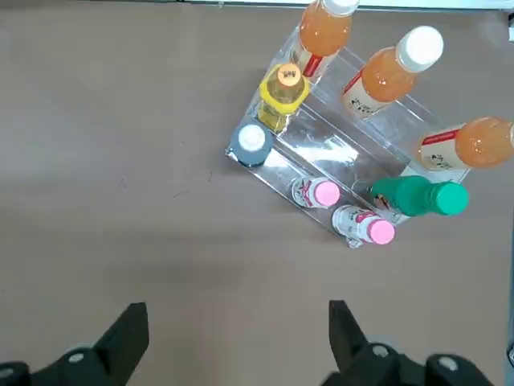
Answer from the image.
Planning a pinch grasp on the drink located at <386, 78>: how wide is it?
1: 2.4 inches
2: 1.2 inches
1
